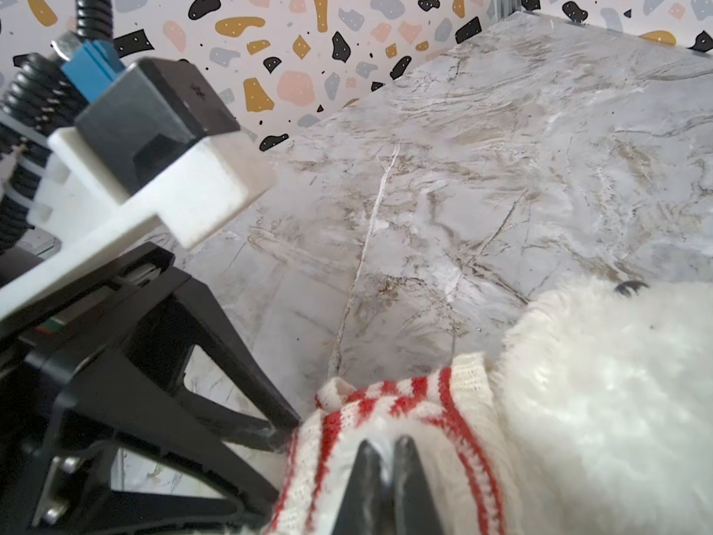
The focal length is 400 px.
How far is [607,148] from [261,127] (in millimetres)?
487

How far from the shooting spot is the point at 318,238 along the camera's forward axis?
437 mm

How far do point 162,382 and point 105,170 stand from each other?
10.2 cm

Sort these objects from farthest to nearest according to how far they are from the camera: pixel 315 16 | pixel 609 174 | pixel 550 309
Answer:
pixel 315 16, pixel 609 174, pixel 550 309

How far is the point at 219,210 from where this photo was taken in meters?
0.11

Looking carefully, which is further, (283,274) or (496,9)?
(496,9)

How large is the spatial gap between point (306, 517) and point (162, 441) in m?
0.06

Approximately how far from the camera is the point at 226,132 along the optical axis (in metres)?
0.12

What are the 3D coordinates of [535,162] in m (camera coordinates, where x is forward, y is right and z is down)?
(0.405, 0.189, -0.104)

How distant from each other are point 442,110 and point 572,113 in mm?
159

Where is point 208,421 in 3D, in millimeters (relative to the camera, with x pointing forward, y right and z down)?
(194, -65, 63)

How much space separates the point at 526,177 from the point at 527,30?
0.34 metres

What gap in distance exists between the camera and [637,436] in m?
0.11

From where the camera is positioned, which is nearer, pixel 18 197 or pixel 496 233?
pixel 18 197

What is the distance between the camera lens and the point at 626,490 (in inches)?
4.45

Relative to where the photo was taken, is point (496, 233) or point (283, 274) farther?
point (283, 274)

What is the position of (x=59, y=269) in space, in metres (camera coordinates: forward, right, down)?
(0.127, -0.087, 0.000)

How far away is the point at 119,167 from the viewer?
0.375 feet

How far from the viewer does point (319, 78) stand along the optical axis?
0.63 m

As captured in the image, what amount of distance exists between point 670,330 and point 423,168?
354 mm

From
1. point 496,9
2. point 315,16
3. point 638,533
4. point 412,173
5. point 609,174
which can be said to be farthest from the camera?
point 496,9

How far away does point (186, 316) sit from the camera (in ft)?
0.58

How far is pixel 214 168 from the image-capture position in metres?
0.11
